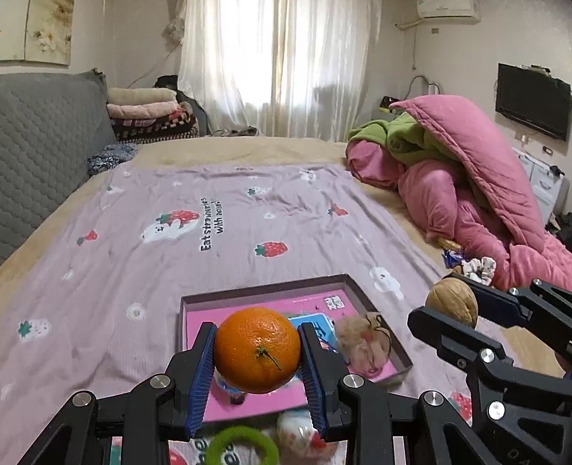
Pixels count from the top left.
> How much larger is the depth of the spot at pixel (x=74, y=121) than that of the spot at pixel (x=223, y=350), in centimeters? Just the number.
85.3
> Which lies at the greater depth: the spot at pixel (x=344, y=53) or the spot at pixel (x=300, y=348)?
spot at pixel (x=344, y=53)
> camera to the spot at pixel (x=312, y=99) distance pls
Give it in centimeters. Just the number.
275.8
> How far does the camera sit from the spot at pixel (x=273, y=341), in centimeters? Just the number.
9.9
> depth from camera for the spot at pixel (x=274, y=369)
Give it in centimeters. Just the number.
9.3
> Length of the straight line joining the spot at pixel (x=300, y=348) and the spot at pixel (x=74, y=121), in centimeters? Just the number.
147.1
